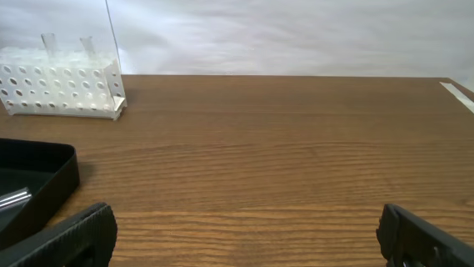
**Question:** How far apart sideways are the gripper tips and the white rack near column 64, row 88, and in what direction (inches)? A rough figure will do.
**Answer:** left: 12

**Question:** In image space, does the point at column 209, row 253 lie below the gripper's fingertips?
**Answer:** yes

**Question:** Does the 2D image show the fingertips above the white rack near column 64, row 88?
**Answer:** no

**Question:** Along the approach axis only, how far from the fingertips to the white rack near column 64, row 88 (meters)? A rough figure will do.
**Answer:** 0.30

